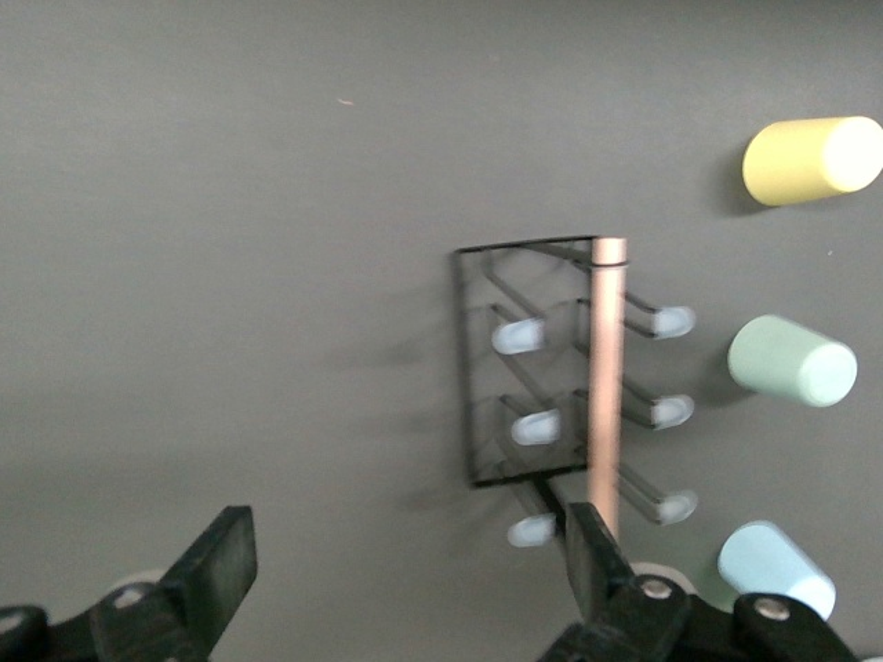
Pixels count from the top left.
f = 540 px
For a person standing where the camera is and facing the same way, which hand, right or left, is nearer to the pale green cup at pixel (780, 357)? Right.
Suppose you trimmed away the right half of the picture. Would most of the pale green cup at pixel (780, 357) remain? No.
